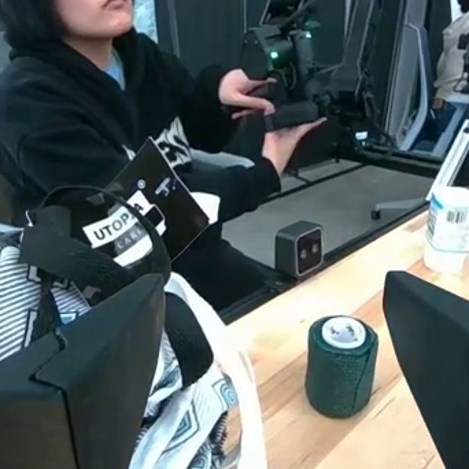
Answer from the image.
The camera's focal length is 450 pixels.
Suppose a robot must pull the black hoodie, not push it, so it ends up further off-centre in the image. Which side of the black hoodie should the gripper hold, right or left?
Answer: Left
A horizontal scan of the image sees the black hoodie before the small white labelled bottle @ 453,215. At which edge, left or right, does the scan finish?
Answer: Right
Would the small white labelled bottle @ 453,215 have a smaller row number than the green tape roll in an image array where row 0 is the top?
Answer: Yes
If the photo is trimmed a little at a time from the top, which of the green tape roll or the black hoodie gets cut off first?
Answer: The black hoodie
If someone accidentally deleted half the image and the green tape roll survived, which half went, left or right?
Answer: Left
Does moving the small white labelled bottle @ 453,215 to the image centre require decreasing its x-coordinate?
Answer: Yes
